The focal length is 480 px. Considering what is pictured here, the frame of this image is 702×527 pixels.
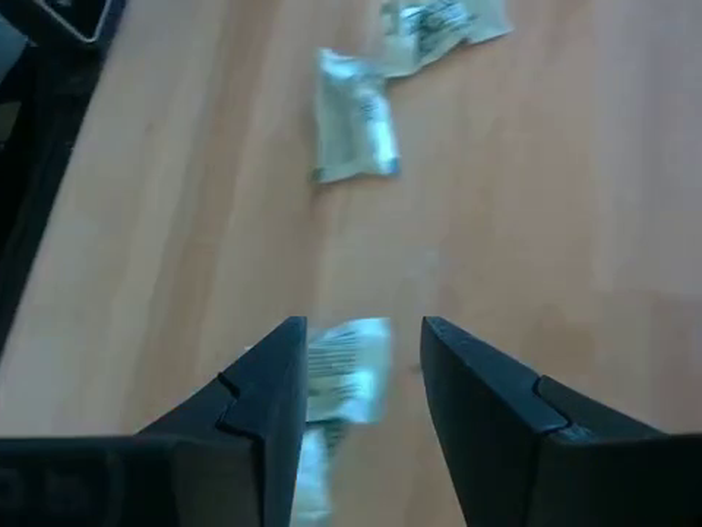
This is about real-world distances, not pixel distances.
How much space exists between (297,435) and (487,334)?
83mm

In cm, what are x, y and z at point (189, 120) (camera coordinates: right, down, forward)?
(-7.4, -6.5, 21.4)

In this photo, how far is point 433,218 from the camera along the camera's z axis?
17.0 cm

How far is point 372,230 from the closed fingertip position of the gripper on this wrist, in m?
0.071

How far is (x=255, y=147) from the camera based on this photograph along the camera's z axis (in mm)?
200

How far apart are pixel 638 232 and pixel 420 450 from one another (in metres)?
0.096

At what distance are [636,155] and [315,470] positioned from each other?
0.468ft

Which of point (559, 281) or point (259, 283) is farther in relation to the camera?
point (259, 283)

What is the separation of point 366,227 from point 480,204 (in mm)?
41

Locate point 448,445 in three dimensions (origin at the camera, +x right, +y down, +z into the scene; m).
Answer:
(0.019, 0.035, 0.093)

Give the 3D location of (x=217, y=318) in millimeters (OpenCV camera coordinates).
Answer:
(-51, 21, 179)

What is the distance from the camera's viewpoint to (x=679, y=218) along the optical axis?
0.492ft

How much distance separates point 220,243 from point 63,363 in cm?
8.2

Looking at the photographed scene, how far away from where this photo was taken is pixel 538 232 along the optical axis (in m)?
0.159

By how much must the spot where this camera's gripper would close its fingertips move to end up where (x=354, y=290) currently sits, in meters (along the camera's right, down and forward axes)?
(-0.004, -0.009, 0.059)

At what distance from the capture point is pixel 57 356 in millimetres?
191

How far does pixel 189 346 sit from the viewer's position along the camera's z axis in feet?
0.584

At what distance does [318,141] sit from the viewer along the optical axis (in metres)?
0.192

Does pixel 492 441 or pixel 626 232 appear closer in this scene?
pixel 492 441

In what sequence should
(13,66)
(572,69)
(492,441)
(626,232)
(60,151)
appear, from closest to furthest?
(492,441) → (626,232) → (572,69) → (60,151) → (13,66)

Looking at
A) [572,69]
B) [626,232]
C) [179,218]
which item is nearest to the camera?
[626,232]

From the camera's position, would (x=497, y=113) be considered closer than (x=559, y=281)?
No

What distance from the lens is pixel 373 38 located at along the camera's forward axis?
0.661ft

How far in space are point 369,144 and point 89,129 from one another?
0.147 meters

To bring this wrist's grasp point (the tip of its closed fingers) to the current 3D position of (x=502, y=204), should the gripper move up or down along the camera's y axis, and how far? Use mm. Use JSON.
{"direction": "up", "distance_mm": 38}

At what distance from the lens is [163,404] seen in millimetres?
173

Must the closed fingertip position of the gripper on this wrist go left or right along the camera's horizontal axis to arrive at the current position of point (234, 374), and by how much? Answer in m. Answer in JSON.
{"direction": "left", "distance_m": 0.024}
